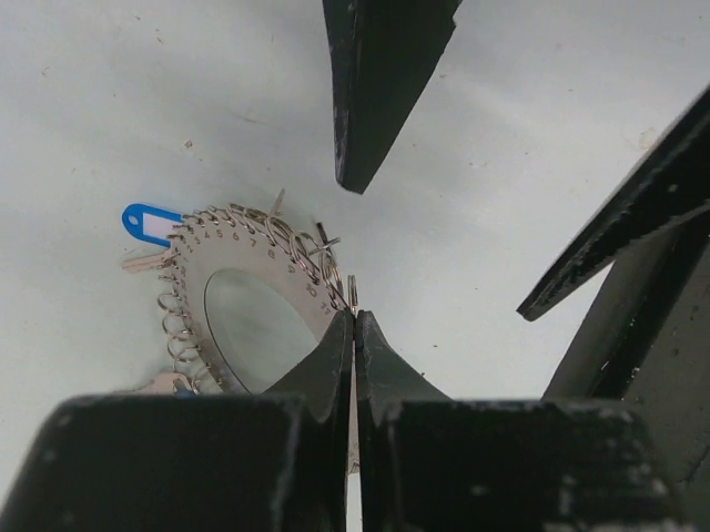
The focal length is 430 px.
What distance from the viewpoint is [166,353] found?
25.2 cm

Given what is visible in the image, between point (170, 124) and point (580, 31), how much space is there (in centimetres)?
23.0

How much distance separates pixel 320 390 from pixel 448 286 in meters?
0.18

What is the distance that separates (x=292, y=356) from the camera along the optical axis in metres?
0.25

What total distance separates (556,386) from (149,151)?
0.27 meters

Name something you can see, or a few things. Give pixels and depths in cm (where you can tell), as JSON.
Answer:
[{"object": "table", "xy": [533, 133], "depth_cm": 23.9}, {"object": "keyring", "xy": [239, 255]}]

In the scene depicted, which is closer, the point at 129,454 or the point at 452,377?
the point at 129,454

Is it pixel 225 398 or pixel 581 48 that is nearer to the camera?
pixel 225 398

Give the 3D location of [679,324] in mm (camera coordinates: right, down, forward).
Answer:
(187, 32, 250)

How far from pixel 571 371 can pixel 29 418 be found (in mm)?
326

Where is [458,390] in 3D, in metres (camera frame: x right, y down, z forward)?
(0.059, 0.072, 0.257)

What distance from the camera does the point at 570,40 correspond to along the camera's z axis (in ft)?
0.77

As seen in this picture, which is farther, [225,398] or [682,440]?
[682,440]

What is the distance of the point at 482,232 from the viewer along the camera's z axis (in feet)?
0.81

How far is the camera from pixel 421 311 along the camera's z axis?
251 millimetres

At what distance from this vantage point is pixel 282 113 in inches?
9.34

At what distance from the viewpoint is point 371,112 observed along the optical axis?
118 mm

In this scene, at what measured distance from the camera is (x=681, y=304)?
0.816ft
